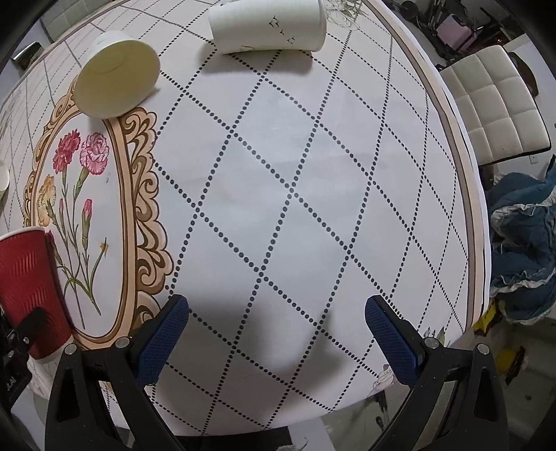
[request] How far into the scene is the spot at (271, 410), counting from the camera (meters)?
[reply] 0.154 m
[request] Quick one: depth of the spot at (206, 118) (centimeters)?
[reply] 14.5 cm
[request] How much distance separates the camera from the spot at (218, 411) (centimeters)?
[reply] 14.8 cm
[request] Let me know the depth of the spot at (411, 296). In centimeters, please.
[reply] 17.0 cm
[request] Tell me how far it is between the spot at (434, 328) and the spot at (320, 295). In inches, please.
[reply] 6.3 in
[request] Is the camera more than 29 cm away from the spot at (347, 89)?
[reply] no
